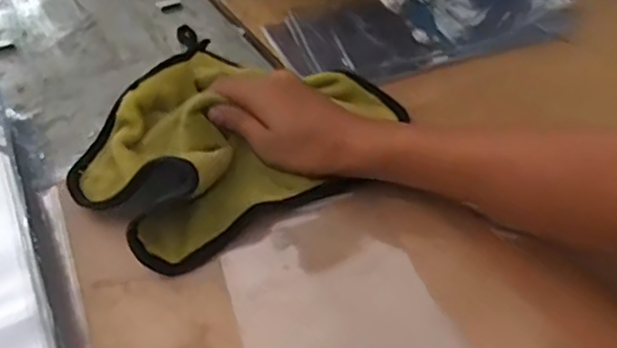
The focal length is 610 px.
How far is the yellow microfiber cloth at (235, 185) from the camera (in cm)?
48.7
